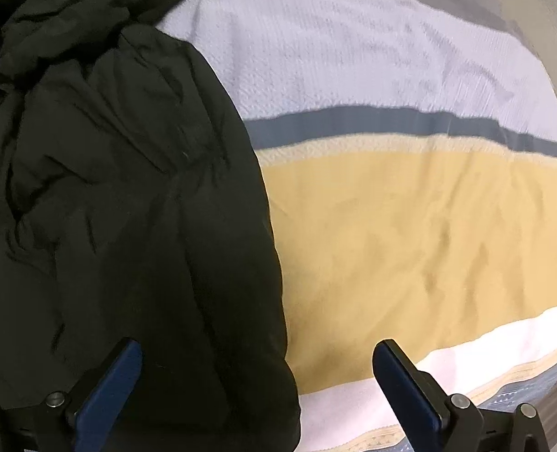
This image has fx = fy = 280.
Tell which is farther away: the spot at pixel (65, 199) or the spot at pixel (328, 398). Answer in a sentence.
Comparing the spot at pixel (328, 398) and the spot at pixel (65, 199), the more distant object is the spot at pixel (328, 398).

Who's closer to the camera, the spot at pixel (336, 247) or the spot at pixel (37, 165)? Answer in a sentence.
Checking the spot at pixel (336, 247) against the spot at pixel (37, 165), the one with less depth is the spot at pixel (37, 165).

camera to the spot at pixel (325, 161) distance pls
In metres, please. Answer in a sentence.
The range from the camera to the spot at pixel (325, 161) is 0.182m.

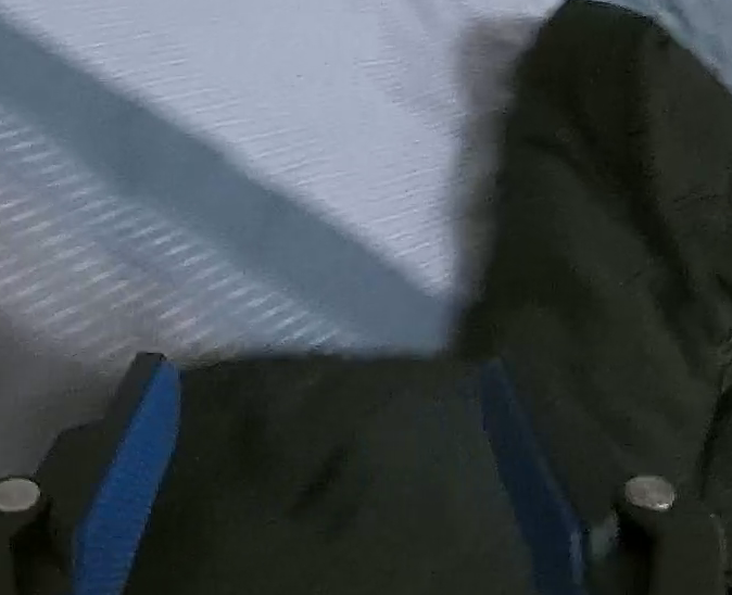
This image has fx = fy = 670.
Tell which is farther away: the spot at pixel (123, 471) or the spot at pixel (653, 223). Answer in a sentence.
Comparing the spot at pixel (653, 223) and the spot at pixel (123, 471), the more distant object is the spot at pixel (653, 223).

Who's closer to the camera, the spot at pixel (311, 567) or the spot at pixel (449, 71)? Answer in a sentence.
Checking the spot at pixel (311, 567) against the spot at pixel (449, 71), the one with less depth is the spot at pixel (311, 567).

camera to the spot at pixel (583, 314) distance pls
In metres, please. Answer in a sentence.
The range from the camera to the spot at pixel (583, 314) is 0.276m.

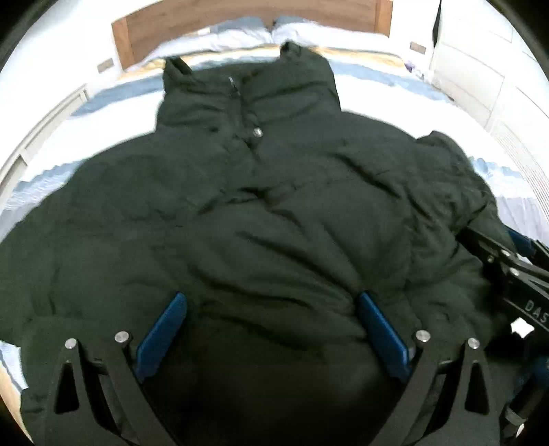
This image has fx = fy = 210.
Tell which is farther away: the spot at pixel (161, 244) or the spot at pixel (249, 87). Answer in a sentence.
Comparing the spot at pixel (249, 87) and the spot at pixel (161, 244), the more distant object is the spot at pixel (249, 87).

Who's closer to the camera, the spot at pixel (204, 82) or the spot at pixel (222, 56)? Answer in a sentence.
Checking the spot at pixel (204, 82) against the spot at pixel (222, 56), the one with less depth is the spot at pixel (204, 82).

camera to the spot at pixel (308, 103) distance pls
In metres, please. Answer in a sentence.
The range from the camera to the spot at pixel (308, 103) is 0.220m.

